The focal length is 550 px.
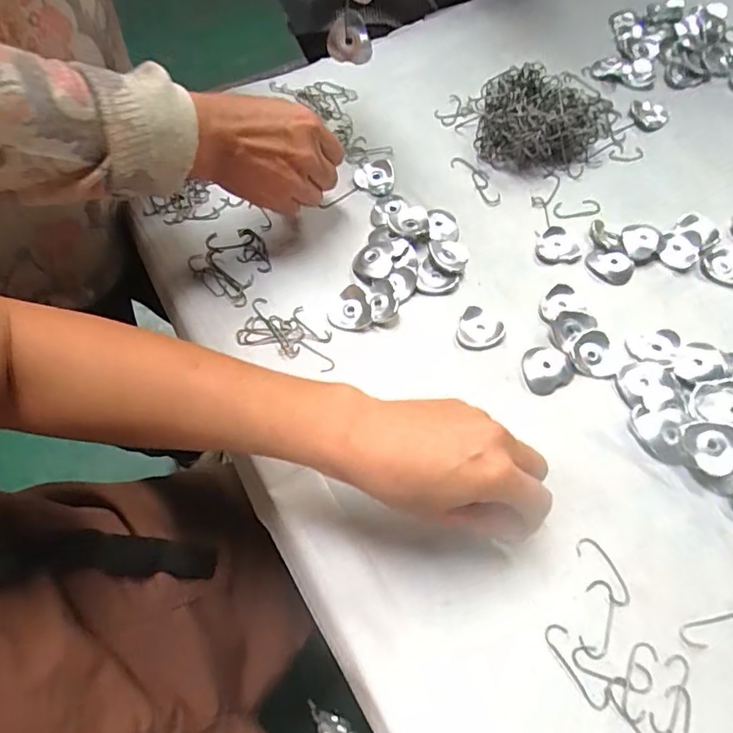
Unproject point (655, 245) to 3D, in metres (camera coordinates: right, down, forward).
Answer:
(0.235, -0.099, 0.462)

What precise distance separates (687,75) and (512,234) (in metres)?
0.285

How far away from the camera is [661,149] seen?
0.529 metres

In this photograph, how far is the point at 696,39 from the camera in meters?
0.585

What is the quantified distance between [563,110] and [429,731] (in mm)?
474

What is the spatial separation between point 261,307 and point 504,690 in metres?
0.304

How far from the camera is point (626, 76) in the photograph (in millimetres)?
566

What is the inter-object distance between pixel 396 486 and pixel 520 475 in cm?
6.7

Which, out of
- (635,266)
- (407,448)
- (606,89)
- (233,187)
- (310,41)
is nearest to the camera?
(407,448)

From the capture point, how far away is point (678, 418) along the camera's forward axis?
0.381 m

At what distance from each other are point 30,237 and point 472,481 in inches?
14.01

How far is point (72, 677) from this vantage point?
32.2cm

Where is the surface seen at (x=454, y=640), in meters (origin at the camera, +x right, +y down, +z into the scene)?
(0.051, 0.160, 0.328)

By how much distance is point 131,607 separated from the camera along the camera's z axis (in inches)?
15.80

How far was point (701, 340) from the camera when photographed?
0.422 meters

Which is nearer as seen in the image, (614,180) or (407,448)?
(407,448)

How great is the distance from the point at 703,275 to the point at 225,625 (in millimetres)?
471

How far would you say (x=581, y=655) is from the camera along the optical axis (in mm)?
325

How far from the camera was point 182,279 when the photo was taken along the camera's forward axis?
446 mm

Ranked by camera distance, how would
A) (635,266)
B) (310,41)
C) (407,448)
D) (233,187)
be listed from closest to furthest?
(407,448), (233,187), (635,266), (310,41)

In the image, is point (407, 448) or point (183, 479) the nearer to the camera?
point (407, 448)

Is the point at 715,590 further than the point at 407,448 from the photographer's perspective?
Yes

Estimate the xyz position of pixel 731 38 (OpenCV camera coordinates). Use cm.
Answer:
(37.8, -34.1, 59.0)
